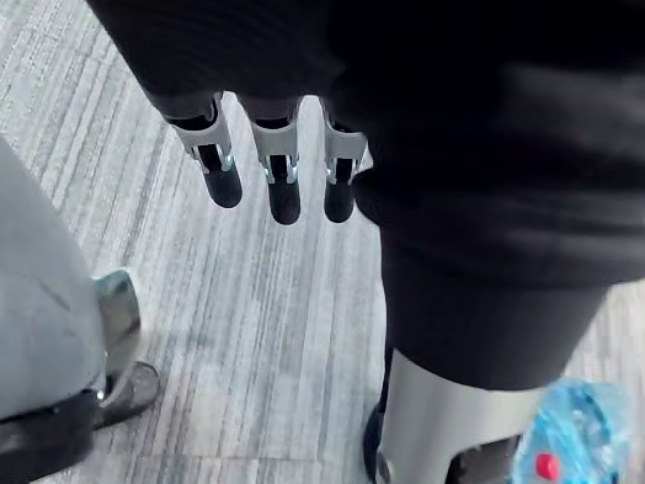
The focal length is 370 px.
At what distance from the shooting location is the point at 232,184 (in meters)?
0.176

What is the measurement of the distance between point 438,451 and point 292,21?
0.281ft

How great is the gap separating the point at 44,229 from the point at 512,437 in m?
0.178

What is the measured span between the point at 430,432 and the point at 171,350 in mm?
411

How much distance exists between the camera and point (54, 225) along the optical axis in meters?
0.169

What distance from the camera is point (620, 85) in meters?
0.048

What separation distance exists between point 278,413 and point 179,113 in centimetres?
41.3

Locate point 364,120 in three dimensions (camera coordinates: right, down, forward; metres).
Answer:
(0.008, -0.022, 0.069)

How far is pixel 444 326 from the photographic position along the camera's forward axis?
6.5 cm

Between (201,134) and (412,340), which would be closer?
(412,340)

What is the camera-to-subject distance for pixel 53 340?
14.7 cm

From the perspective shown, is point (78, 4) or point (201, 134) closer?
point (201, 134)

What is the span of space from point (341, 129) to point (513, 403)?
0.100m

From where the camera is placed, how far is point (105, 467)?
0.381 m

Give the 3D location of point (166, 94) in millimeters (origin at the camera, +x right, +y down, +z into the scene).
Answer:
(-40, -38, 103)

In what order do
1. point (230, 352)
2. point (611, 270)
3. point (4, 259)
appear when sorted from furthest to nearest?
point (230, 352), point (4, 259), point (611, 270)

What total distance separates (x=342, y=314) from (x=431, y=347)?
46.3cm

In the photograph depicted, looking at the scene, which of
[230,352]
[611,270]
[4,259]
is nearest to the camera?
[611,270]

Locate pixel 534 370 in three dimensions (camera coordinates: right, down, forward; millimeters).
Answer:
(40, 24, 65)

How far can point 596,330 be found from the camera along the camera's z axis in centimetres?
84.9

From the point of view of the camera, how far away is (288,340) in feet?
1.567

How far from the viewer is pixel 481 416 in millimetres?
67

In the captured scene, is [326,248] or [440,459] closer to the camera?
[440,459]
